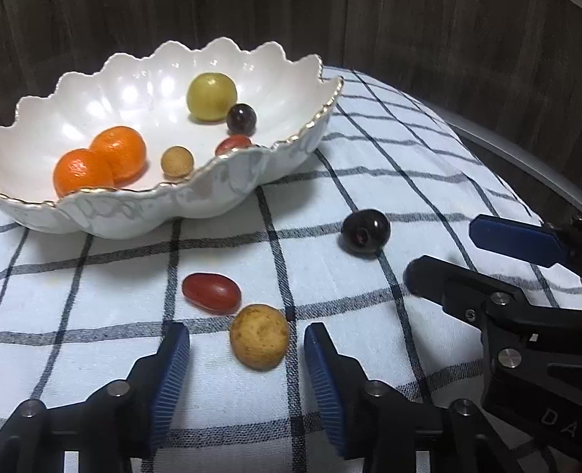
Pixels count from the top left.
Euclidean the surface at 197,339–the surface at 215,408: 3.4cm
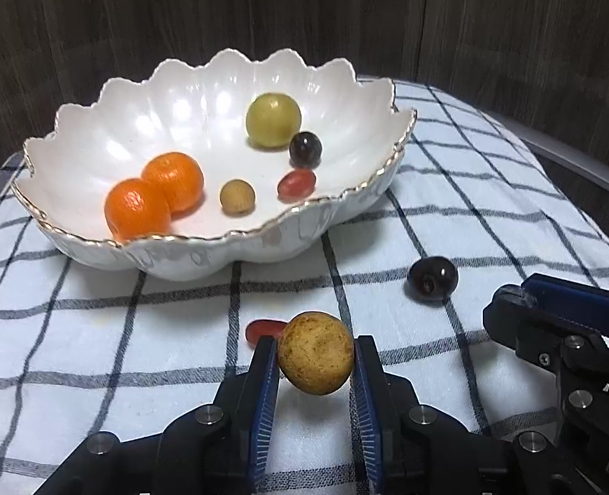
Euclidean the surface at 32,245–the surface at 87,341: 11.5cm
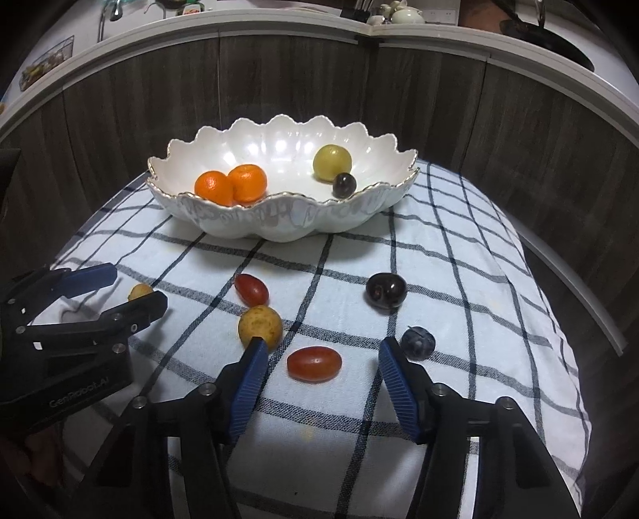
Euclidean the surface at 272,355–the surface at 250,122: 33.3cm
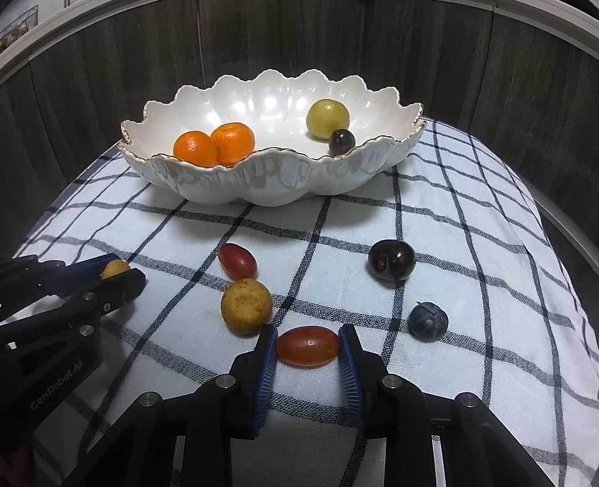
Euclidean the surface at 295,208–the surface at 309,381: 12.8cm
